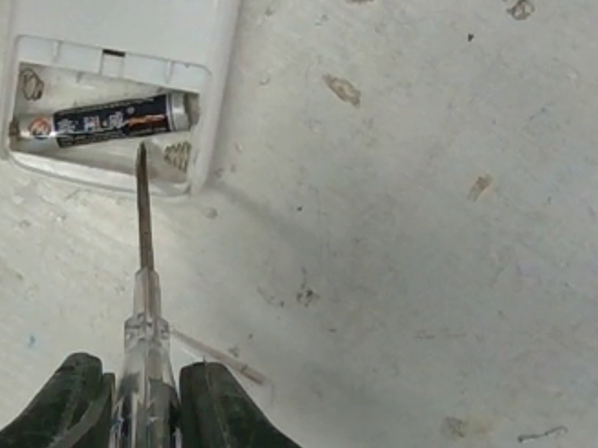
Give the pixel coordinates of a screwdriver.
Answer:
(141, 229)

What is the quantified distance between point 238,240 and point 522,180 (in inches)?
2.86

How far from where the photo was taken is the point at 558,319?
218 millimetres

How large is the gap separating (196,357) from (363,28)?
97 mm

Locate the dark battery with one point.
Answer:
[110, 119]

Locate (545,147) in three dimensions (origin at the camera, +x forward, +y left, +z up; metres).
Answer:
(0.210, -0.059, 0.018)

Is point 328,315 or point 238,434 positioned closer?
point 238,434

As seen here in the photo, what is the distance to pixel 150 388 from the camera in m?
0.135

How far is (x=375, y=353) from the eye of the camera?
220 mm

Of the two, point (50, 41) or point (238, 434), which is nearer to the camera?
point (238, 434)

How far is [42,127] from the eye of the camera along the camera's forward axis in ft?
0.641

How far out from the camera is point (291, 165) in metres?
0.210

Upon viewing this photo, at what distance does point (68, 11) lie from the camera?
0.185 meters

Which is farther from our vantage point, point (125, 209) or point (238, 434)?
point (125, 209)

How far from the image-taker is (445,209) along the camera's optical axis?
8.37 inches

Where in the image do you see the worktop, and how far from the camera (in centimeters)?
[582,203], 21.2 centimeters

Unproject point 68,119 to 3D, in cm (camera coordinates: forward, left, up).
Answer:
(19.4, 5.8, 2.6)

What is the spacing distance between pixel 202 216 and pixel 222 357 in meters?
0.040

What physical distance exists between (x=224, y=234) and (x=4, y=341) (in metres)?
0.072

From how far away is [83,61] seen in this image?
7.38 inches
